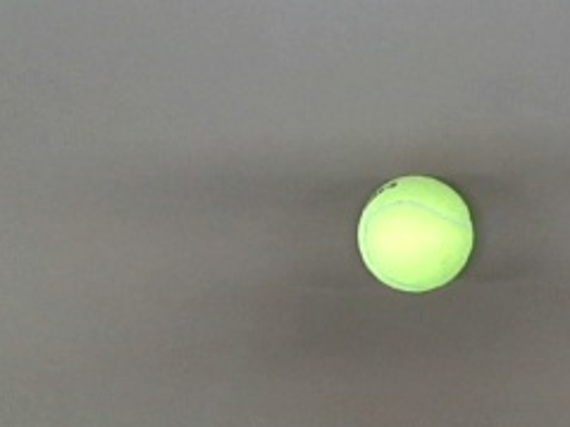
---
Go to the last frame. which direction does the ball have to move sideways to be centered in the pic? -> Left.
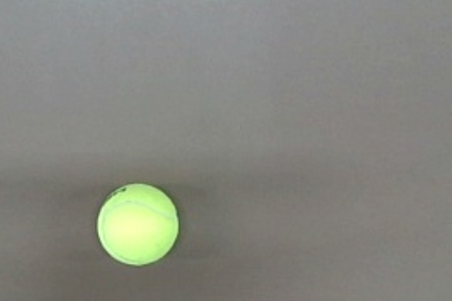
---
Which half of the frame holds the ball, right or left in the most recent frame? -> Left.
